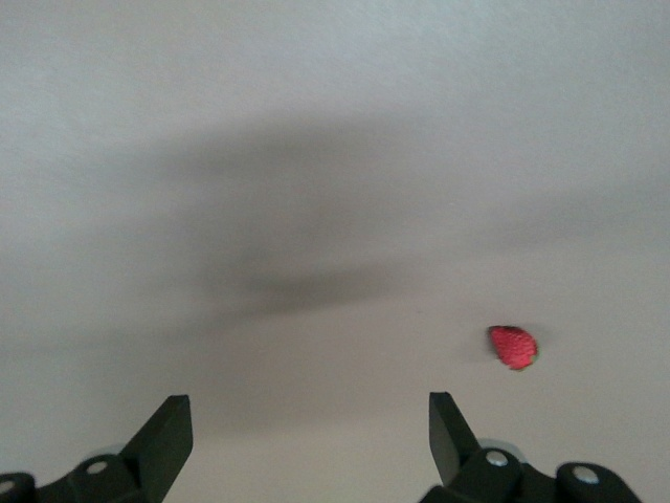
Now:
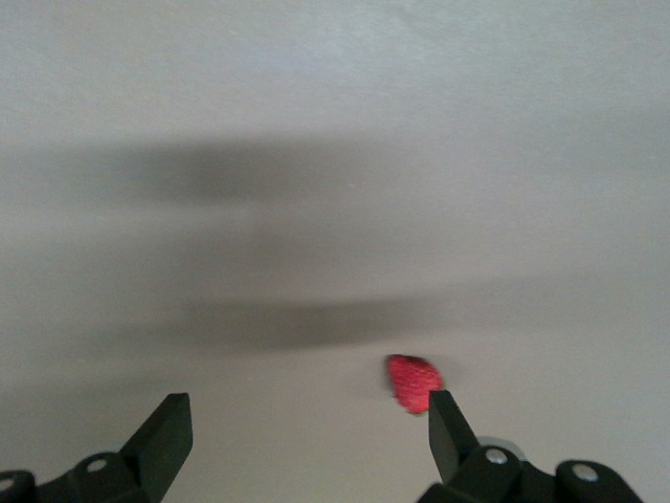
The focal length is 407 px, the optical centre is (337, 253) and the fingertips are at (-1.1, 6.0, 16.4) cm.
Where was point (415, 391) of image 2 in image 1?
[515, 352]
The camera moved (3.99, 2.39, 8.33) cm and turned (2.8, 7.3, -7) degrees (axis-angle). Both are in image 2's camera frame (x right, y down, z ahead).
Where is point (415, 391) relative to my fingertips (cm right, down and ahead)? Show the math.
Same point in image 1: (515, 352)
Lens distortion: small
Without the rotation = (515, 352) rotated by (-2.8, -7.3, 7) degrees = (444, 386)
Disparity in x = 444 − 415 = 29 px
Pixels from centre = 444 − 337 = 107 px
Depth = (focal length × move right − pixels from centre × move ahead) / disparity = (407 × 3.99 − 107 × 8.33) / 29 = (1623.93 − 891.31) / 29 = 732.62 / 29 = 25.3 cm
Right of the camera = (x − centre x) × depth / focal length = (415 − 337) × 25.3 / 407 = 4.8 cm
Down from the camera = (y − centre y) × depth / focal length = (391 − 253) × 25.3 / 407 = 8.6 cm
Offset = (right, down, depth) − fingertips = (4.8, 8.6, 25.3) − (-1.1, 6.0, 16.4) = (5.9, 2.6, 8.9) cm
Between the fingers? no
